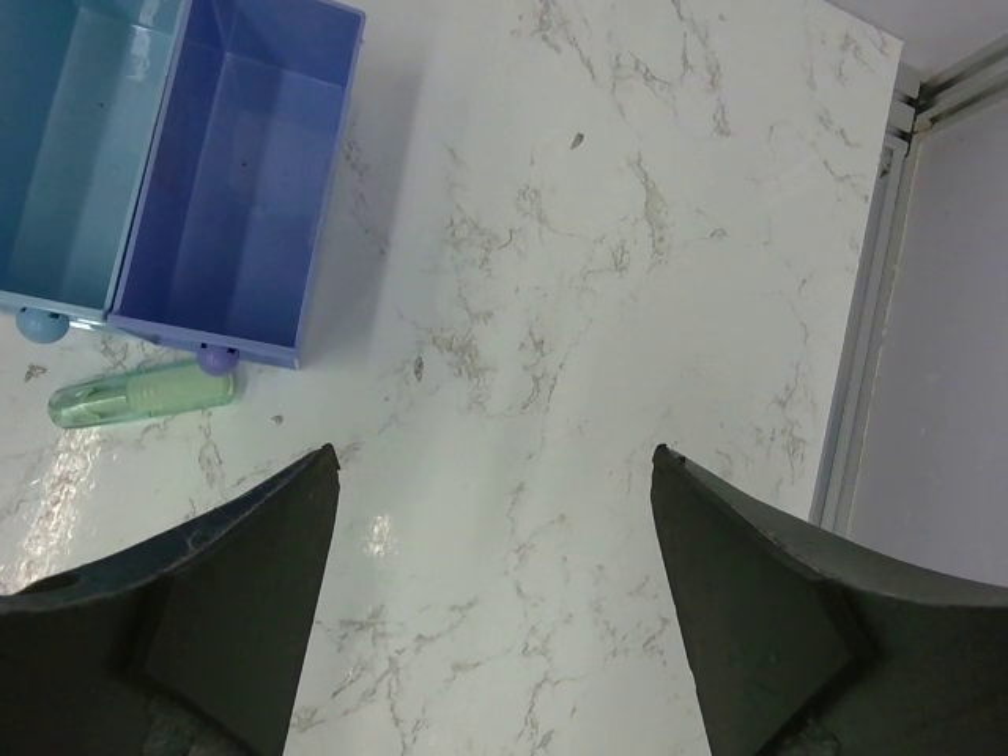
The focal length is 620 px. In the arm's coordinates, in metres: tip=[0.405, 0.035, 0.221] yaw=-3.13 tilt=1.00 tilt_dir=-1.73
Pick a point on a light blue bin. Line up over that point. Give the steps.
Light blue bin: at (85, 63)
Where the gripper would land: (406, 456)
Gap right in the image ≈ -0.169 m
Gap up in the image ≈ 0.203 m
Image right, in the arm's axes = (cos(yaw), sin(yaw)) = (cos(-3.13), sin(-3.13)) = (-1.000, -0.012)
Image up, in the arm's axes = (-sin(yaw), cos(yaw)) = (0.012, -1.000)
Move = gap right × image right + gap up × image up = -0.169 × (-1.000, -0.012) + 0.203 × (0.012, -1.000) = (0.171, -0.201) m
Goal = tip + move = (0.405, 0.035) + (0.171, -0.201) = (0.576, -0.166) m
Distance to move = √(0.171² + (-0.201)²) = 0.264 m
Lined up before the move (within 0.02 m)? 0.264 ≥ 0.02, so no
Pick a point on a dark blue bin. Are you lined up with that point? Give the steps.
Dark blue bin: at (214, 282)
Where the gripper would land: (406, 456)
Gap right in the image ≈ -0.103 m
Gap up in the image ≈ 0.092 m
Image right, in the arm's axes = (cos(yaw), sin(yaw)) = (cos(-3.13), sin(-3.13)) = (-1.000, -0.012)
Image up, in the arm's axes = (-sin(yaw), cos(yaw)) = (0.012, -1.000)
Move = gap right × image right + gap up × image up = -0.103 × (-1.000, -0.012) + 0.092 × (0.012, -1.000) = (0.104, -0.091) m
Goal = tip + move = (0.405, 0.035) + (0.104, -0.091) = (0.509, -0.056) m
Distance to move = √(0.104² + (-0.091)²) = 0.138 m
Lined up (within 0.02 m)? 0.138 ≥ 0.02, so no
